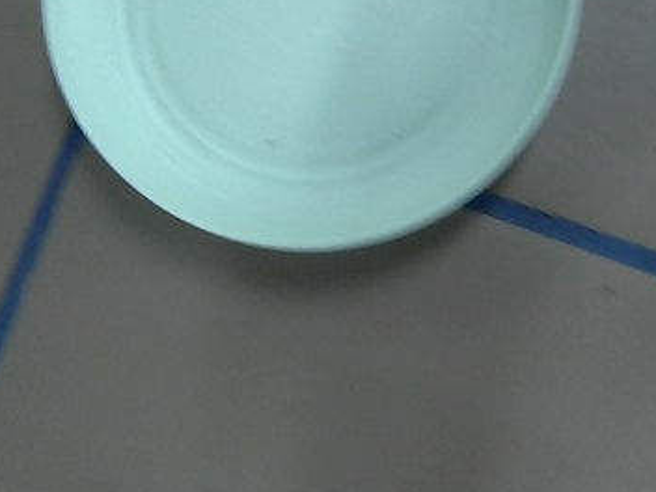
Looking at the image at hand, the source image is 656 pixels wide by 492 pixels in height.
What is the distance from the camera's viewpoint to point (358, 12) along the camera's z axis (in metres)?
0.377

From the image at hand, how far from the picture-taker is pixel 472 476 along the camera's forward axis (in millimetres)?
372

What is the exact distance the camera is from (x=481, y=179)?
347mm

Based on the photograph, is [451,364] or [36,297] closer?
[451,364]

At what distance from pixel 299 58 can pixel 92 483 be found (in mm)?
210

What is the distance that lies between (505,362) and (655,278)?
2.86 inches

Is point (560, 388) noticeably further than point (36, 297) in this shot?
No

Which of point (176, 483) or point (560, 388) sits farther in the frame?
point (176, 483)

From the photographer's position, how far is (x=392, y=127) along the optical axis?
374 millimetres

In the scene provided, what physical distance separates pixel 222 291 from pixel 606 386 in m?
0.171

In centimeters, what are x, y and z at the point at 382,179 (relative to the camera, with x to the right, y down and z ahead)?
(2.4, -2.8, 36.8)

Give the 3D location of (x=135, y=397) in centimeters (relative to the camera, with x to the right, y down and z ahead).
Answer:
(-8.6, 6.7, 39.8)

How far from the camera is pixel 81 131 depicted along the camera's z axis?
0.406m

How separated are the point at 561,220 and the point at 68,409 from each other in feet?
0.773

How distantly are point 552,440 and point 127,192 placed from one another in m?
0.218

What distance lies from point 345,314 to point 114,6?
0.173 meters

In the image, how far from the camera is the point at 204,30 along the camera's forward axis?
0.387 metres

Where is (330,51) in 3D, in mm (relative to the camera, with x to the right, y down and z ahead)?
(1, -87, 378)

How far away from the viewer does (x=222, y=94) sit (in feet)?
1.262

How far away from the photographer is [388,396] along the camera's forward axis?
0.379m

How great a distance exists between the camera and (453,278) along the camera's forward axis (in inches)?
14.79
